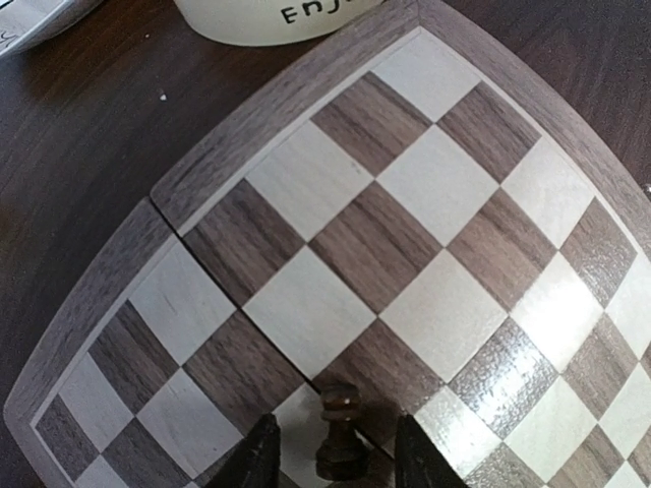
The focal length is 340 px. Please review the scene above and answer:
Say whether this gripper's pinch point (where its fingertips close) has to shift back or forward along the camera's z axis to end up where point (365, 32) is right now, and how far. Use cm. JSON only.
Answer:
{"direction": "forward", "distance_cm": 2.1}

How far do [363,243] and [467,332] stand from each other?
0.140 feet

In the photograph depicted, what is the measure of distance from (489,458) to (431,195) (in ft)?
0.294

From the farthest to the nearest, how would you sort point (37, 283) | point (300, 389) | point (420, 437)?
point (37, 283) > point (300, 389) > point (420, 437)

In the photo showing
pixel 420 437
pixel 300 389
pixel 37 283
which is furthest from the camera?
pixel 37 283

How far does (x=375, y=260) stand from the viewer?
0.103 metres

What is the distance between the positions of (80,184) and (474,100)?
7.22 inches

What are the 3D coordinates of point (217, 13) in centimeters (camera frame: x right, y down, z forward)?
(-5.2, -10.7, 12.0)

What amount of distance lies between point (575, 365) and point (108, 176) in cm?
21.3

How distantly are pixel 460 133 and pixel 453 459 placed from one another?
0.109 m

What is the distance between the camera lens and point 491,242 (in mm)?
102

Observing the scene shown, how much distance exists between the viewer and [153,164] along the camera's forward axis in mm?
138

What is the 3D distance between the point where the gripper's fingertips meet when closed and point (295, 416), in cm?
1.4

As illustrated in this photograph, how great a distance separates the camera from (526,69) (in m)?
0.110

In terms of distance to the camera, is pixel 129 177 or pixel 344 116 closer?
pixel 344 116

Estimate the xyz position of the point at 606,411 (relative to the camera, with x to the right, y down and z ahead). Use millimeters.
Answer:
(103, 59, 92)

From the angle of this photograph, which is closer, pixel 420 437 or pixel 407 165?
pixel 420 437

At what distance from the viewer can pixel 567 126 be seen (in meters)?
0.106

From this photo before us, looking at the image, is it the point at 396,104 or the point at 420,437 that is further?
the point at 396,104

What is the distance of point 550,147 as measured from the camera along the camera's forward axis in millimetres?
105

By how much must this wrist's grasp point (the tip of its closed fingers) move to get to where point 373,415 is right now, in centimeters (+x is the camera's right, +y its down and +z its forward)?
(1.1, -0.4, 0.3)

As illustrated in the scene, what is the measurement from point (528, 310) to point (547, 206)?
3.7 centimetres

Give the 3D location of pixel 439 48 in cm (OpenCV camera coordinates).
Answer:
(4.1, -8.0, 11.2)

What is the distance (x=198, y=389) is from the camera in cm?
10.0

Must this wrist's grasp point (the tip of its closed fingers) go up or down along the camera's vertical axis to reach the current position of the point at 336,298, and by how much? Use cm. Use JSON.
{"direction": "up", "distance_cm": 4.0}

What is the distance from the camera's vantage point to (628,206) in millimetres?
101

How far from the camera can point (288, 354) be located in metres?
0.100
